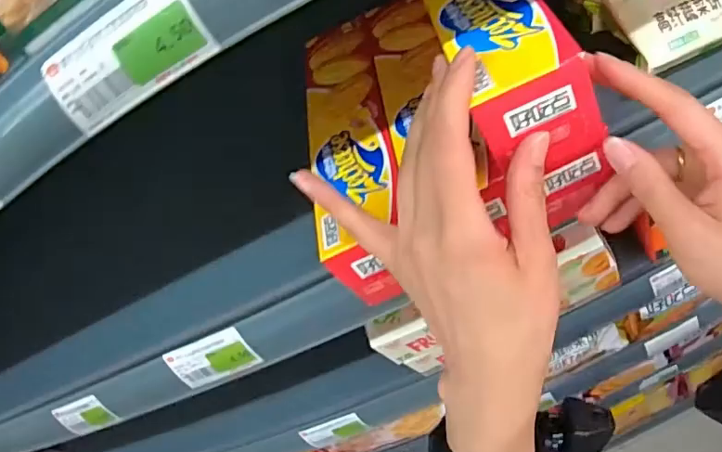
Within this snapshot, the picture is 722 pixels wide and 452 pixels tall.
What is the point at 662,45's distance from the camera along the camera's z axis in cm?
31.7

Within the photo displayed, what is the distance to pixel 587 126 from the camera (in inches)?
9.87

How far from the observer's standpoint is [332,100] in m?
0.392

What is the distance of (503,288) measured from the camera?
239mm

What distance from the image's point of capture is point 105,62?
217 mm

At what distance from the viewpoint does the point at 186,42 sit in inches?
8.48

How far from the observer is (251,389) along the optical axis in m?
0.638
